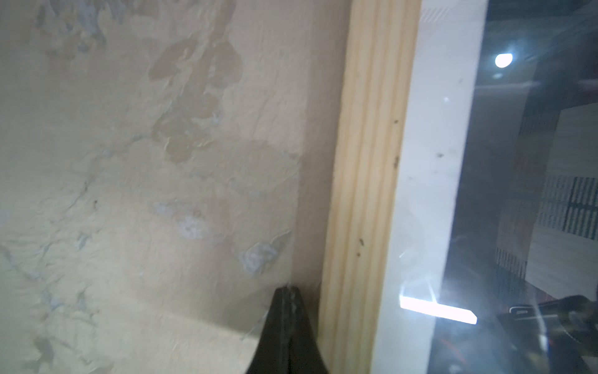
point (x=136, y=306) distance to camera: 11.7 cm
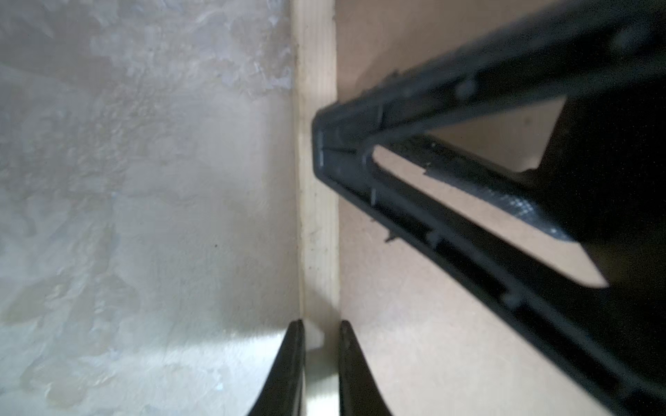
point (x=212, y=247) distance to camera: 9.9 cm
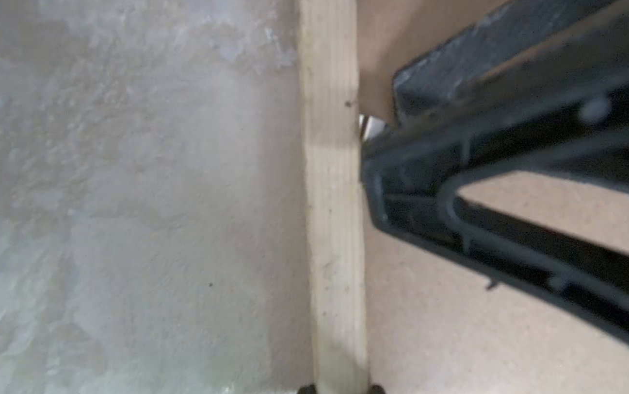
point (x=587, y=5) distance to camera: 6.4 cm
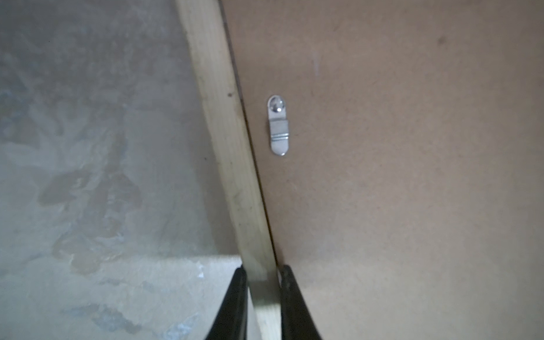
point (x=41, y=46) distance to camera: 7.9 cm
